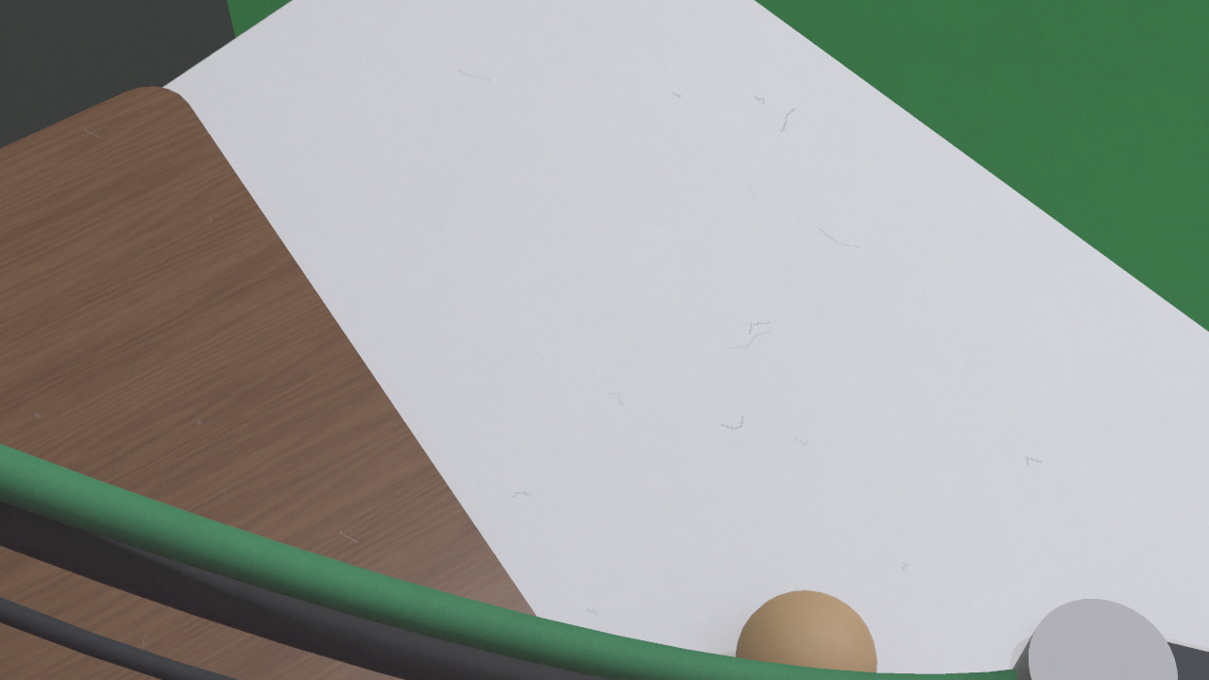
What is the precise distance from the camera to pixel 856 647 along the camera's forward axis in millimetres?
488

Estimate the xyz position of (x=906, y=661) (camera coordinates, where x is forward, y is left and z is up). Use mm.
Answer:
(524, -89, -95)

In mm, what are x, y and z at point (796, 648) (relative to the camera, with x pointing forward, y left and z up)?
(484, -52, -84)

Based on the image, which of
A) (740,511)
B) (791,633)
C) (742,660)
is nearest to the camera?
(742,660)

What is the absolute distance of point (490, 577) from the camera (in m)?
0.534

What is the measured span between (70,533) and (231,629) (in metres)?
0.244

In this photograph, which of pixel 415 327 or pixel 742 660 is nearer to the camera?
pixel 742 660

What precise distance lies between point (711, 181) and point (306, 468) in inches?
6.78

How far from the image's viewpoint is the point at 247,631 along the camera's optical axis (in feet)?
1.017

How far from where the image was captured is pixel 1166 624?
53.2 cm

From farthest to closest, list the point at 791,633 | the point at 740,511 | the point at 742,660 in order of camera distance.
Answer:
1. the point at 740,511
2. the point at 791,633
3. the point at 742,660

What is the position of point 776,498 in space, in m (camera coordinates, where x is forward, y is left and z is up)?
(0.552, -0.053, -0.049)

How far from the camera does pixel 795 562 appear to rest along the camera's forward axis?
1.772 feet

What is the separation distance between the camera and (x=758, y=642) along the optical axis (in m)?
0.490

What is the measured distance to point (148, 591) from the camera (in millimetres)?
297

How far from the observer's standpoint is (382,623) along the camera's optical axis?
321mm

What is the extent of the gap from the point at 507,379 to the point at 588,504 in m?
0.052

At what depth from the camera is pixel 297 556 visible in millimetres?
297

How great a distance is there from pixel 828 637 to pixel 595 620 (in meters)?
0.077

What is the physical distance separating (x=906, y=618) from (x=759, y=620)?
0.059 meters

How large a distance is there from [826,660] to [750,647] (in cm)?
2.2

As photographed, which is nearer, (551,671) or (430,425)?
(551,671)
